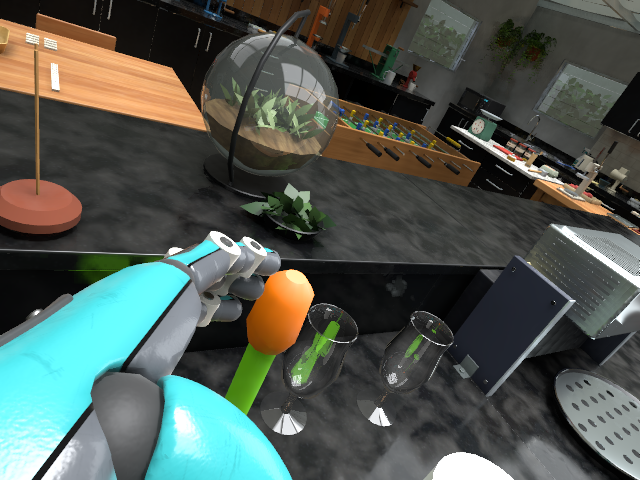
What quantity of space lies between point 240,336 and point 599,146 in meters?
6.022

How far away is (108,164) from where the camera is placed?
1.916 feet

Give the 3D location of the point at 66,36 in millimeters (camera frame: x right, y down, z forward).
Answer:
(-1380, -1108, 2299)

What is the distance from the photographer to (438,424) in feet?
2.171

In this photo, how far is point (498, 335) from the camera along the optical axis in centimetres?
75.4

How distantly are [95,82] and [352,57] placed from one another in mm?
3954

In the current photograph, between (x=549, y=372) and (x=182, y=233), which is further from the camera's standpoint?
(x=549, y=372)

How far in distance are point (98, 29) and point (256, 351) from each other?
12.863ft

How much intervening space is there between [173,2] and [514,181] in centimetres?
339.3

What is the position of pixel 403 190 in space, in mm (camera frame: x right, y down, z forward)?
(202, -120, 1023)

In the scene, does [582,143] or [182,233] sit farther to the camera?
[582,143]

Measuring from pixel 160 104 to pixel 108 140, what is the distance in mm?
1405

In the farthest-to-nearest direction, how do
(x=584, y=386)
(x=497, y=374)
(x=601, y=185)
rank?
(x=601, y=185)
(x=584, y=386)
(x=497, y=374)

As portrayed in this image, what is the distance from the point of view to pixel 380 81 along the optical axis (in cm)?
489.1

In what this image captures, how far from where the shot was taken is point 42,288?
432 mm

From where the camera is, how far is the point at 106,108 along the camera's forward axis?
163.9cm

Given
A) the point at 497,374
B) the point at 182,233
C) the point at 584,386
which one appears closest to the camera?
the point at 182,233

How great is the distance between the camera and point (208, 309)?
0.137 m

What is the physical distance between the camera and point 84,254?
426 mm

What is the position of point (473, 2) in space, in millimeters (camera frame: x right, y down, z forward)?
(2004, -3100, 5515)

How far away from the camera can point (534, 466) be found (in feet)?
2.192

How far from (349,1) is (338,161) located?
14.824 feet

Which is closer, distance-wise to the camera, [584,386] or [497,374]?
[497,374]
